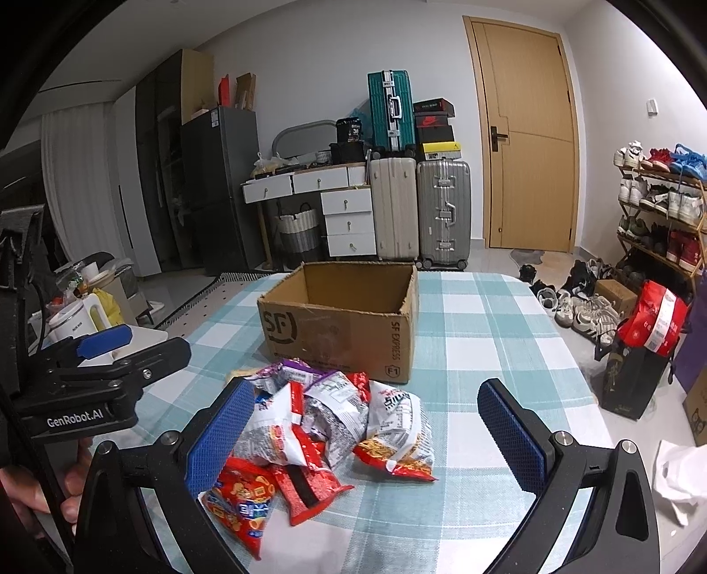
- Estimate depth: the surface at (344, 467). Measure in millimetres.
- About 254 millimetres.
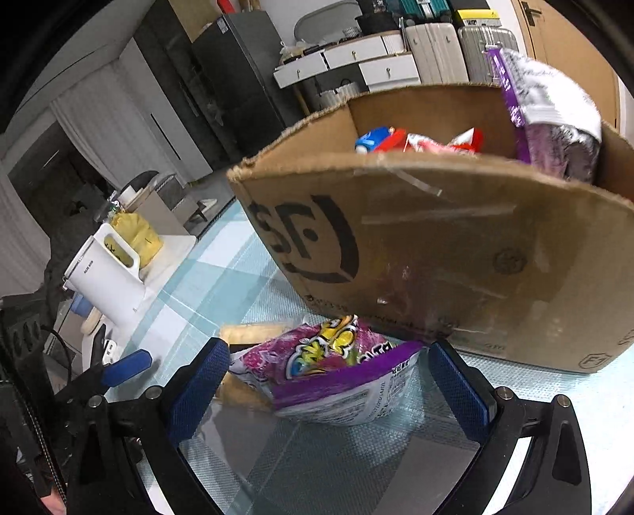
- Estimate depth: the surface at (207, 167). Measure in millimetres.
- About 2789 millimetres.
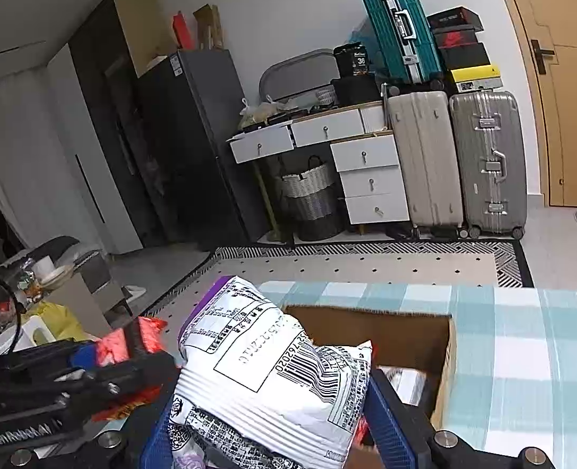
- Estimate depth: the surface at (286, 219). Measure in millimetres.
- About 2688 millimetres.
